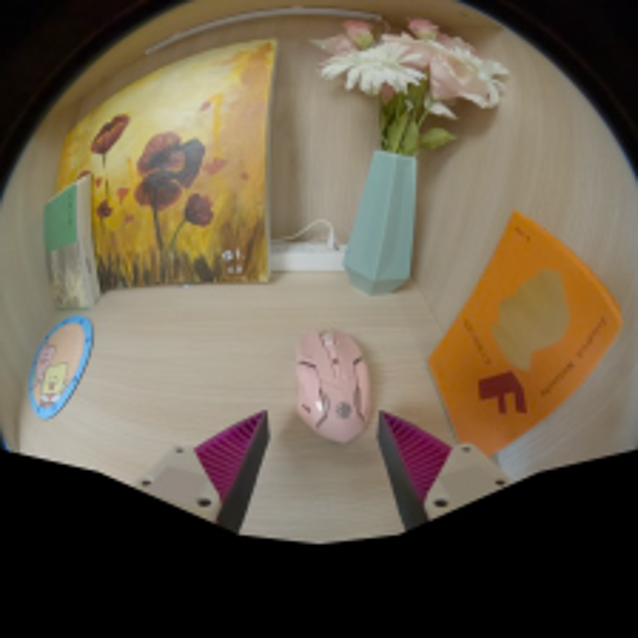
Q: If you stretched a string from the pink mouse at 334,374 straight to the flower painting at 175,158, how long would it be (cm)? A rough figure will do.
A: 34
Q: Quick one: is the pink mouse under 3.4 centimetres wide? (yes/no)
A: no
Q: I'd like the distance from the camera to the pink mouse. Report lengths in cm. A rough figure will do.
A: 21
